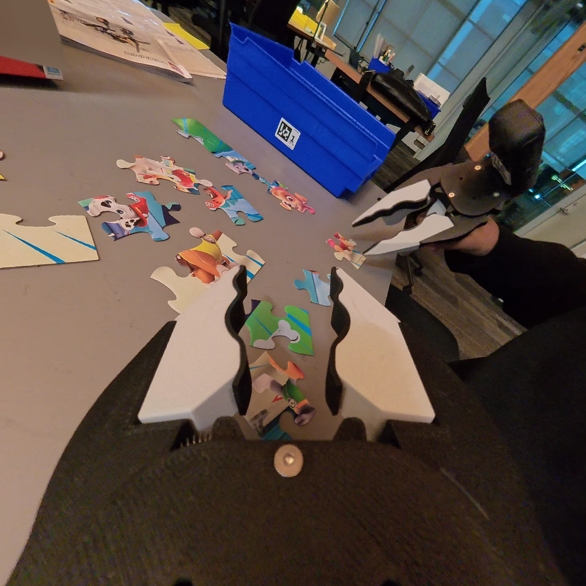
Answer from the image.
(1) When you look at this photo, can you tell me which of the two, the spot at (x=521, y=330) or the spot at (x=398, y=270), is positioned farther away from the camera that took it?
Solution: spot at (x=521, y=330)
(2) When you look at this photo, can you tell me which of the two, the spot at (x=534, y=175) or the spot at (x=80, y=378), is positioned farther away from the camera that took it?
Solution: spot at (x=534, y=175)
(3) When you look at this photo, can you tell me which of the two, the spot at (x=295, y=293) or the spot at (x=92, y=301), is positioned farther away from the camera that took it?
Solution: spot at (x=295, y=293)
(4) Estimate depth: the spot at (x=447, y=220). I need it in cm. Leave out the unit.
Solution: 28.4
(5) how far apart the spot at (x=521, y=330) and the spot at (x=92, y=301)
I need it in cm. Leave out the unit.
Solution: 347.9
